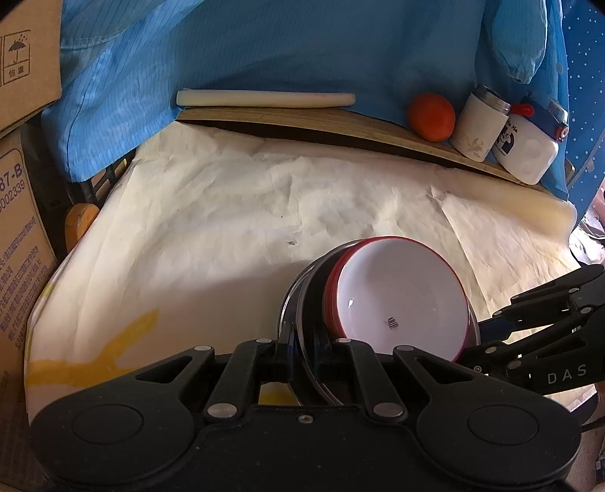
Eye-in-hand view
Input: Is the camera more than 0.3 m away from point (464, 169)? Yes or no?
Output: yes
Input: Along the viewing direction, how far away is point (105, 319), in m?
Output: 0.165 m.
Input: what is distance between point (105, 319) and point (259, 62)
Give it in m.
Output: Somewhere around 0.332 m.
Input: Which of point (259, 62) and point (455, 222) is at the front, depth-wise?
Output: Point (259, 62) sits closer.
